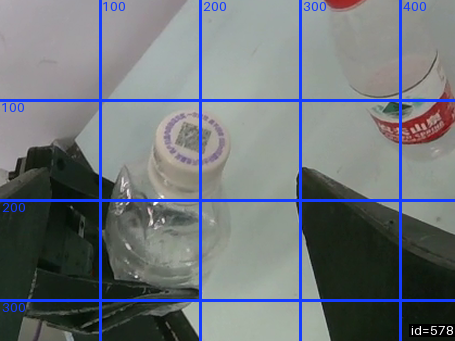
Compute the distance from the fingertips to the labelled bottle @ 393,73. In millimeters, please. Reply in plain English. About 223 millimeters from the labelled bottle @ 393,73.
